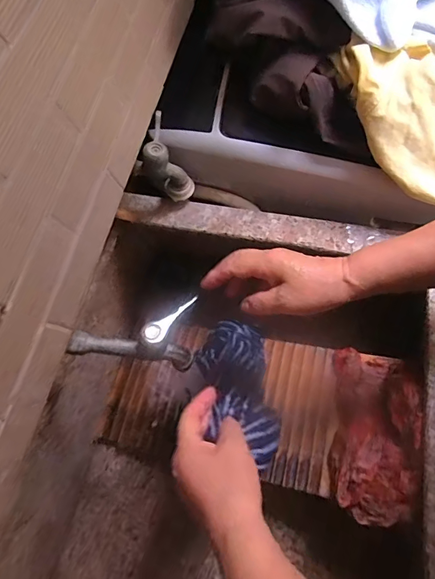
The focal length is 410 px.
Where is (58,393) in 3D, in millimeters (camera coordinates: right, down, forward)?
(-177, 107, 564)

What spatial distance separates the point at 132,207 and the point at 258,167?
0.614 feet

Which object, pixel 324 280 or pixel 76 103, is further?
pixel 324 280

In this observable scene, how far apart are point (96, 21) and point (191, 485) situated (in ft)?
1.373

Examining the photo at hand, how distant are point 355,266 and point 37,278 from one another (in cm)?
27.5

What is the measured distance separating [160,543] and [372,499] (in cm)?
34.7

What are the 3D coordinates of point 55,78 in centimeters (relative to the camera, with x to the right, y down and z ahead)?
(-12.4, -17.0, 31.9)

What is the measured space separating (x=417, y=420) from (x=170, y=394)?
35.6 centimetres

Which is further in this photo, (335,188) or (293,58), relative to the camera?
(335,188)

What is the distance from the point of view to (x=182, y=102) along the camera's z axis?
0.637 m

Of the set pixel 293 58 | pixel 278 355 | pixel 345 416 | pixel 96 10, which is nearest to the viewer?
pixel 96 10

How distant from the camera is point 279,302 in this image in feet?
1.312

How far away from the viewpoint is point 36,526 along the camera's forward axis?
0.638m

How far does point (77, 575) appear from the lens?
71.6 cm

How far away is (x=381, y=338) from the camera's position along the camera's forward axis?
29.31 inches

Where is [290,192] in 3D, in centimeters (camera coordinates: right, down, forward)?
(10.6, -14.2, 54.9)

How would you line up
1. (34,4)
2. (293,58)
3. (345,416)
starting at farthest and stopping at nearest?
(345,416)
(293,58)
(34,4)

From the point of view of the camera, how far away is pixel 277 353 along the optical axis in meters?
0.640

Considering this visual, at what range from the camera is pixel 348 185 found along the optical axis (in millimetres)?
488

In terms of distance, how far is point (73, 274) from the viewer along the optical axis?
1.356 ft

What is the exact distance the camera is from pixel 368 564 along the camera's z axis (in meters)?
0.668

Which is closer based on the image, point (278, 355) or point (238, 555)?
point (238, 555)

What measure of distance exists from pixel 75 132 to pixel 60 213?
0.232 feet
